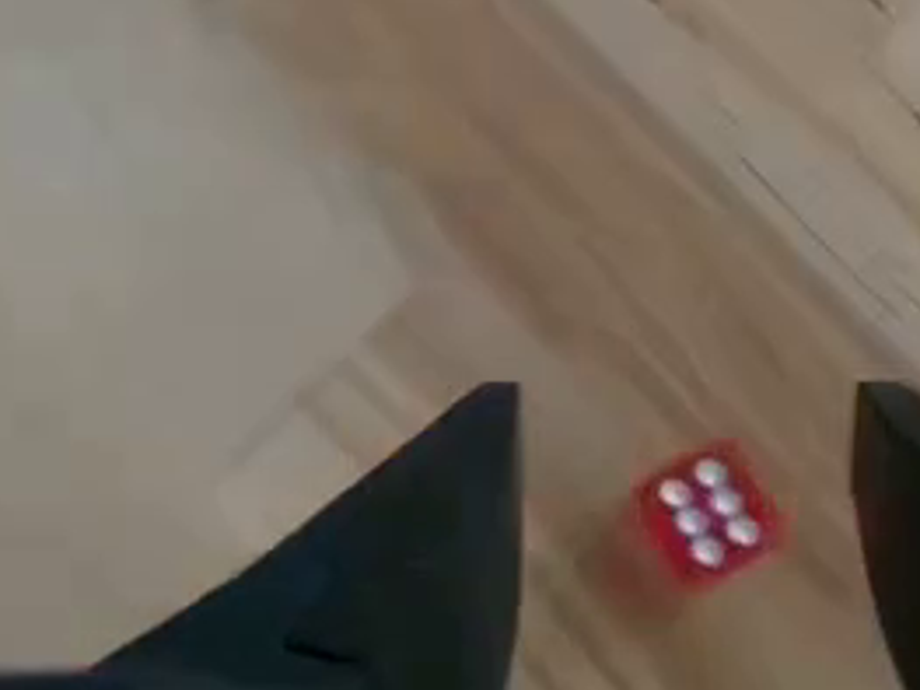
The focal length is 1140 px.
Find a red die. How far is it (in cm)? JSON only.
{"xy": [701, 502], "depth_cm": 14.2}
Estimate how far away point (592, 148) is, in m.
0.154
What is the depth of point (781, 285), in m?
0.149
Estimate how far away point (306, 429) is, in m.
0.147
